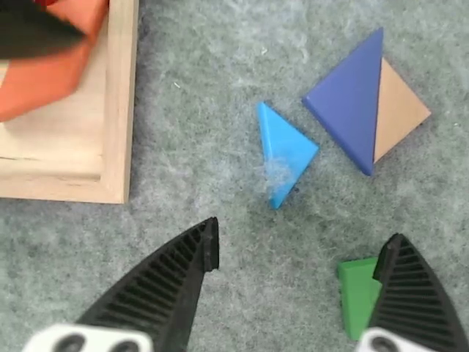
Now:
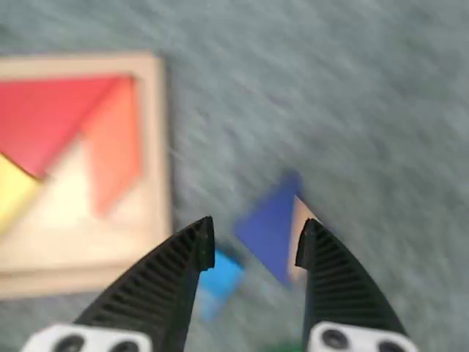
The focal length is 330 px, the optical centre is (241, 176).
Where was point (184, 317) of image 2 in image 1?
on the gripper
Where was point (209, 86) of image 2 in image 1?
out of view
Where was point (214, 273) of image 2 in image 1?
[282, 146]
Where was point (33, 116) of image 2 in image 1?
out of view
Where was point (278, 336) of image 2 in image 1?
[355, 237]
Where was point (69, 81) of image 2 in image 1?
out of view
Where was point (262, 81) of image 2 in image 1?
out of view
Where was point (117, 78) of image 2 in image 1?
out of view
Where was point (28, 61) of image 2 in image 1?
out of view
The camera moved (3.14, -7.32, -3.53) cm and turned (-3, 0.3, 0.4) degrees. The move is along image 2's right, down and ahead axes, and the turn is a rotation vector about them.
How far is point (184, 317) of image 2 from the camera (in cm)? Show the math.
Same point in image 1: it moves with the camera, so can't triangulate
Depth by eye ≈ 9.4 cm
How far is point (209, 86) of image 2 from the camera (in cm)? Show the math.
Same point in image 1: out of view, so can't triangulate
Depth by eye ≈ 17.6 cm
